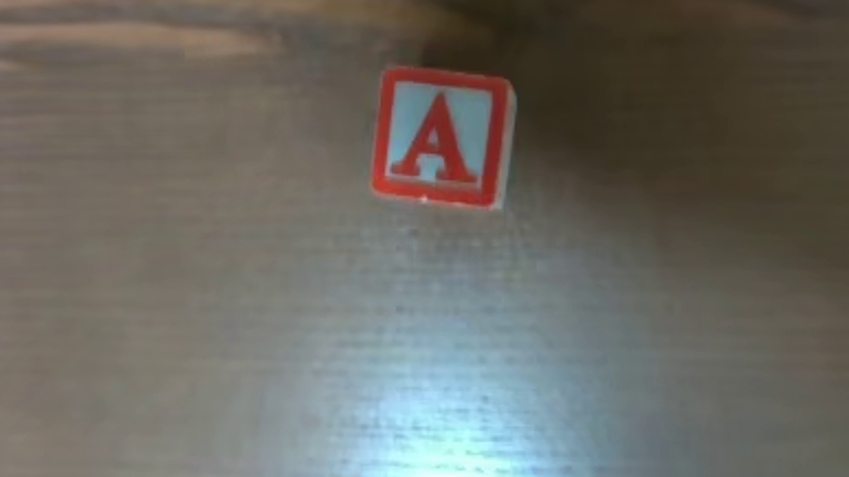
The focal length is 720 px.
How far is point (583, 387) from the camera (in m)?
0.199
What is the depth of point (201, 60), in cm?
19.7
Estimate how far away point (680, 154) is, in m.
0.188
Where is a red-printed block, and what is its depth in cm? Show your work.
Pixel: (445, 111)
Edge pixels: (376, 129), (509, 144)
Apparent size = sqrt((509 - 376)**2 + (144 - 129)**2) = 134 px
Physical size ~ 3.1 cm
Depth = focal length * physical size / apparent size = 720 * 3.1 / 134 = 16.7 cm
